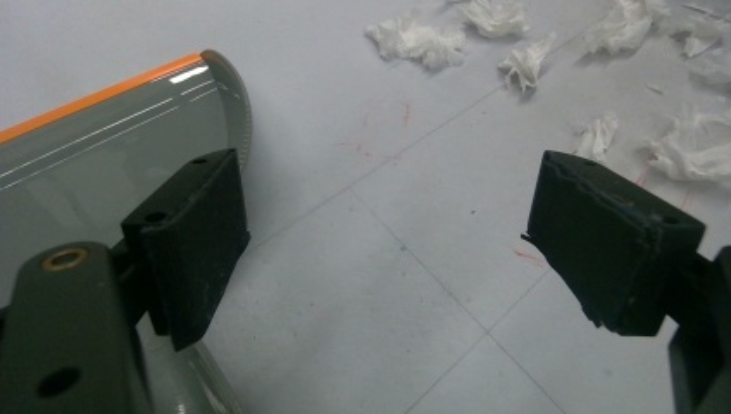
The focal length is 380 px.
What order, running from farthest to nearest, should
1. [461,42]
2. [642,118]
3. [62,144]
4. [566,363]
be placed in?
[461,42] > [642,118] > [62,144] > [566,363]

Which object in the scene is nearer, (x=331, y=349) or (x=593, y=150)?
(x=331, y=349)

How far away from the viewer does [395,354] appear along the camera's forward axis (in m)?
0.150

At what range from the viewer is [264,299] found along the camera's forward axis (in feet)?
0.526

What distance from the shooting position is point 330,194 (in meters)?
0.189

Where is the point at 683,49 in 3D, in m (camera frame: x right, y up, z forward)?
(0.214, 0.106, 0.250)

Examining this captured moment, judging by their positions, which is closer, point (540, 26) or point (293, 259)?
point (293, 259)

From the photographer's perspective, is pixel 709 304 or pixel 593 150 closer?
pixel 709 304

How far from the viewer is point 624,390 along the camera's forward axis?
5.66 inches

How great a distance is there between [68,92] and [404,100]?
201 millimetres

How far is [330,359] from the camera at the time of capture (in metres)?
0.148

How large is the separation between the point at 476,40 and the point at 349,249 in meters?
0.176

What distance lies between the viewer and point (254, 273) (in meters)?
0.166

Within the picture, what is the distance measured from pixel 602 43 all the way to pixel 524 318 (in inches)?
7.62

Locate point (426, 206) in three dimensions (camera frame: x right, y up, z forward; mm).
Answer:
(30, 1, 186)

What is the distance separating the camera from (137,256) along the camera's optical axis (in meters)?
0.072

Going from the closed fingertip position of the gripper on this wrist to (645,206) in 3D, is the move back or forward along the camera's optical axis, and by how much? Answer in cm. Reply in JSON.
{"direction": "back", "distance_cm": 3.3}

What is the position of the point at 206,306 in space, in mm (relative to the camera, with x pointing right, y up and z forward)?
(-34, -21, 80)

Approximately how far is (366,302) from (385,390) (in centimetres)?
3.5

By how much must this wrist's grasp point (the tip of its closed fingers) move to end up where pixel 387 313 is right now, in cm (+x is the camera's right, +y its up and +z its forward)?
(0.4, -4.9, 5.0)

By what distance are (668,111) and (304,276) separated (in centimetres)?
23.2

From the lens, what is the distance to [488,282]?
0.166m

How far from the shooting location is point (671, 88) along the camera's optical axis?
0.232 meters

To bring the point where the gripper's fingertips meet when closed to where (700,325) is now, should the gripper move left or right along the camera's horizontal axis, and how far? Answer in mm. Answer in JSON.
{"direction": "right", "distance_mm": 53}

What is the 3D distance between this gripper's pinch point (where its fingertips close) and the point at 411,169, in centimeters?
9.3

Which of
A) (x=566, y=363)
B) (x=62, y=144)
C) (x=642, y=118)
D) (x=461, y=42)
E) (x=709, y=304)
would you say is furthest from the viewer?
(x=461, y=42)

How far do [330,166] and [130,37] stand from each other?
0.176m
